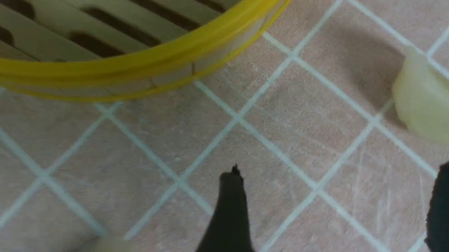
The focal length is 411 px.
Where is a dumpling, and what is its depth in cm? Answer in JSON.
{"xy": [424, 101], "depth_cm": 21.8}
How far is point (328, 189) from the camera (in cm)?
21.1
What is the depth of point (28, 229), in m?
0.216
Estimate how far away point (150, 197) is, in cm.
21.5
